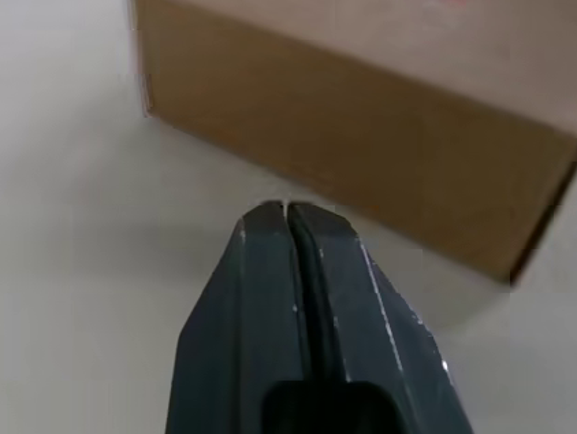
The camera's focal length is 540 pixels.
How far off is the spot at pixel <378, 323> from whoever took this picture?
2.5 inches
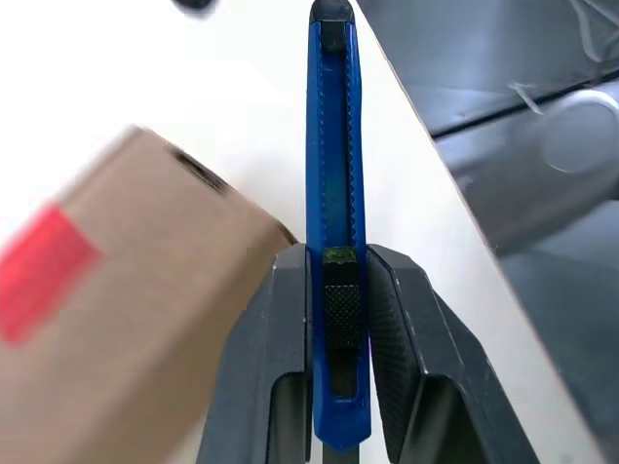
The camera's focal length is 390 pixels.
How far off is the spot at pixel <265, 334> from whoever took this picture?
2.5 inches
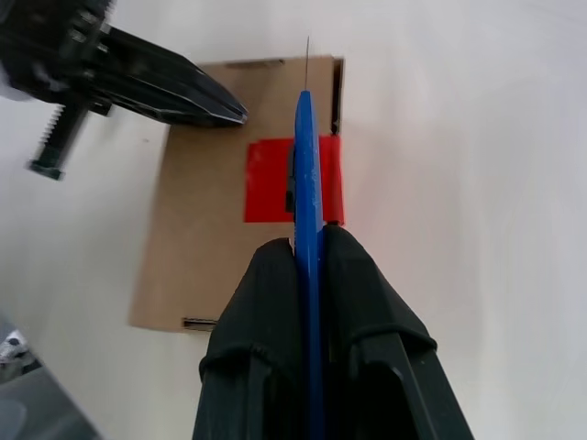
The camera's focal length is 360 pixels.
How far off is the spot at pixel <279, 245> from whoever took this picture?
3.2 inches
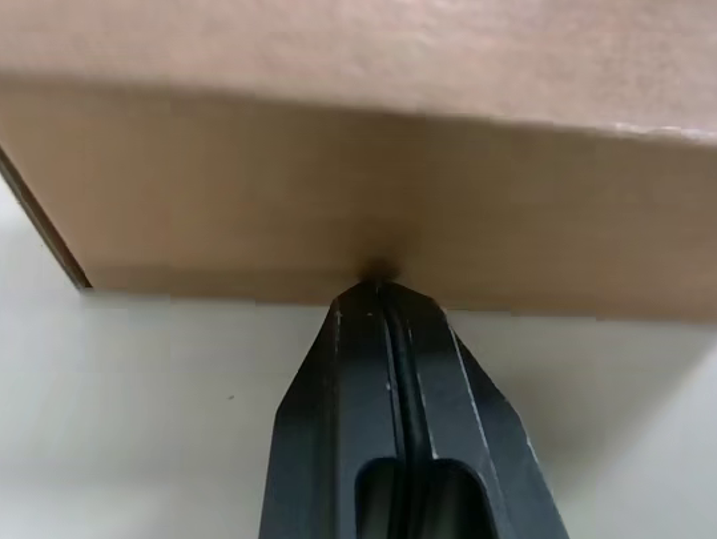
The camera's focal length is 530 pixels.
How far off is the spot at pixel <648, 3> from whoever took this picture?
2.8 inches
